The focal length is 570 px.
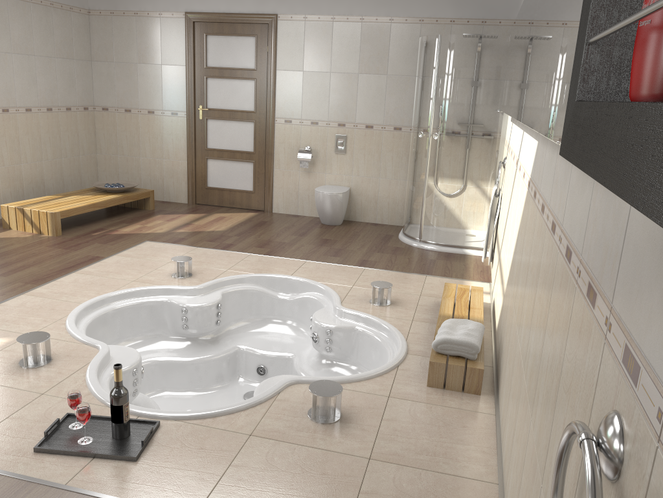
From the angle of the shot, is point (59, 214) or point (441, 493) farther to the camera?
point (59, 214)

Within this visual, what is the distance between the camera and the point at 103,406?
251 centimetres

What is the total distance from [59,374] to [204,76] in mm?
4458

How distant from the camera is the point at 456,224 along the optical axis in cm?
527

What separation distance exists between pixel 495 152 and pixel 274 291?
7.55ft

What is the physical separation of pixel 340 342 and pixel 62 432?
1.78 meters

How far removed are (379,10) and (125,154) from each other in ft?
11.1

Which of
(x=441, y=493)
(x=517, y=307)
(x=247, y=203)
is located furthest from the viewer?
(x=247, y=203)

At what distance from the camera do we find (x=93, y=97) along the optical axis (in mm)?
6824

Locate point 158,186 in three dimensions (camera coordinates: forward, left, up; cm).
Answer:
(690, 207, 75)

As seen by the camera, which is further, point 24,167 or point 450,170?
point 24,167

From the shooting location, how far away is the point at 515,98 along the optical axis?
2763 mm

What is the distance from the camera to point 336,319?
374 centimetres

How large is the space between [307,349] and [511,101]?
213 centimetres

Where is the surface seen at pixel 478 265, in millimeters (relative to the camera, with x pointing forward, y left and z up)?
(4952, -1265, -142)

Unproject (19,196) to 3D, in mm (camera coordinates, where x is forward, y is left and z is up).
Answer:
(5879, 3192, 534)

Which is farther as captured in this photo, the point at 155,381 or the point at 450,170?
the point at 450,170

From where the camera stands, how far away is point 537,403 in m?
1.57

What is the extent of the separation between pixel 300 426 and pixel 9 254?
3303 millimetres

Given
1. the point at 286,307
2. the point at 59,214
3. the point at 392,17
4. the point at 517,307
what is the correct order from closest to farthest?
1. the point at 517,307
2. the point at 286,307
3. the point at 59,214
4. the point at 392,17

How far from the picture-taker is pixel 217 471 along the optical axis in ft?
6.99

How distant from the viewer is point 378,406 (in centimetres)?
264

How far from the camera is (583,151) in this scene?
1.95ft
